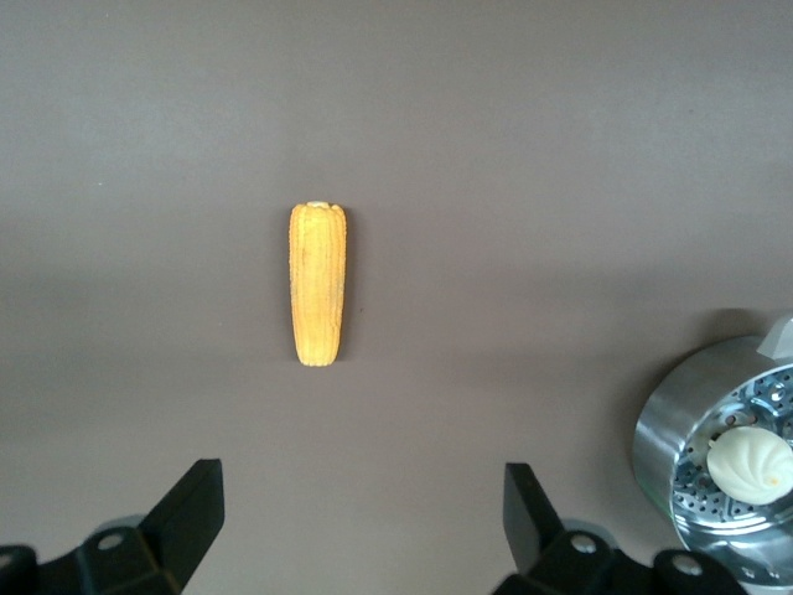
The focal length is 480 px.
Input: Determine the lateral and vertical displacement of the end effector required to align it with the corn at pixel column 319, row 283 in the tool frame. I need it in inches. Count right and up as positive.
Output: [-2.3, 1.7]
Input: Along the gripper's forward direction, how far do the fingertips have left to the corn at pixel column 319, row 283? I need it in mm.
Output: 277
